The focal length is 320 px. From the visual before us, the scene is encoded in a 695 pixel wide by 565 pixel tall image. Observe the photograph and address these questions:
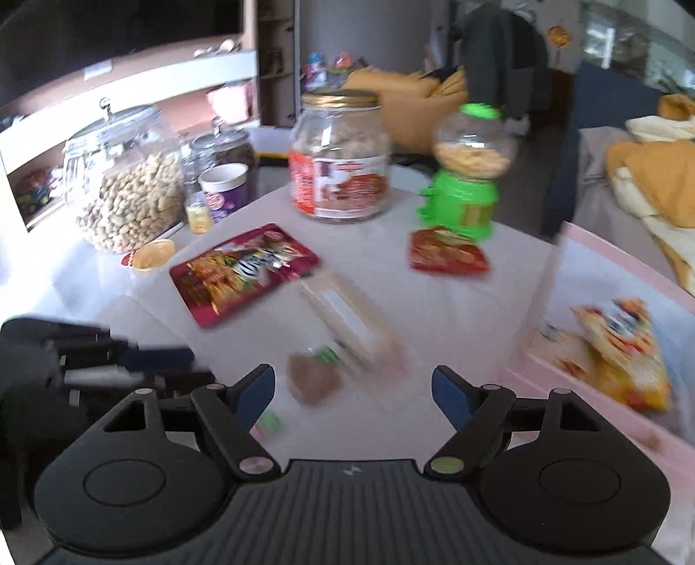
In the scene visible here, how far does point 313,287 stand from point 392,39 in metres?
4.147

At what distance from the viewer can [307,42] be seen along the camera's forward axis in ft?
7.358

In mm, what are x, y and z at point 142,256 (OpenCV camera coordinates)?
(-378, -68, 494)

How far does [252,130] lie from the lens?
0.933m

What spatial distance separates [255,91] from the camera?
186.4 cm

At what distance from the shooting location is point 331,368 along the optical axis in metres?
0.220

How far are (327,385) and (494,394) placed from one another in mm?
141

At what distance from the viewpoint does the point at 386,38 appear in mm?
2922

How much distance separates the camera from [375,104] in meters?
0.300

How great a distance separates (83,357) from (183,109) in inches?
81.66

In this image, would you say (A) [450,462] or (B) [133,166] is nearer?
(A) [450,462]

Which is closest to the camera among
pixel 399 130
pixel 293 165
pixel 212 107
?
pixel 293 165

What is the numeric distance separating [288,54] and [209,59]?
0.762 meters

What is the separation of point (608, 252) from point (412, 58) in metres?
4.205

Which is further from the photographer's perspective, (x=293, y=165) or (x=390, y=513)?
(x=293, y=165)

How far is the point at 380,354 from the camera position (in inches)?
9.04

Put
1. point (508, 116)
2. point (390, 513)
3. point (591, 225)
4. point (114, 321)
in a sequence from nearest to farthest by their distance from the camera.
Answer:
point (390, 513) → point (114, 321) → point (591, 225) → point (508, 116)

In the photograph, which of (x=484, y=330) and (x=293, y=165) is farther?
(x=293, y=165)

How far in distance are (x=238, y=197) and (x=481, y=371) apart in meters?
0.442

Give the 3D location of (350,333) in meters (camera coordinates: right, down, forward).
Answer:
(-0.001, 0.029, 0.243)

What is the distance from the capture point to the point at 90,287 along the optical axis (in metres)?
0.439

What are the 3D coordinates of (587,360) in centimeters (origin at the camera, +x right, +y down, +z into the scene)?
(17.7, 5.0, 19.4)

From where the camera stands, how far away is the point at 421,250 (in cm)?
30.2
